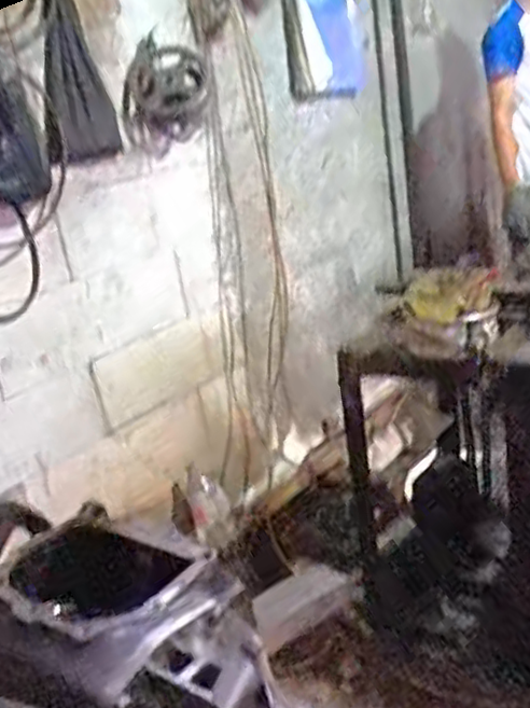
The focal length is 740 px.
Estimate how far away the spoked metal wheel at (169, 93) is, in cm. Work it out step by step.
Edge pixels: (154, 30), (154, 155)
Real size ≈ 29.3 cm
Apparent size = 155 - 30 = 125 px
Depth = focal length · real size / apparent size = 740 · 29.3 / 125 = 173.5 cm
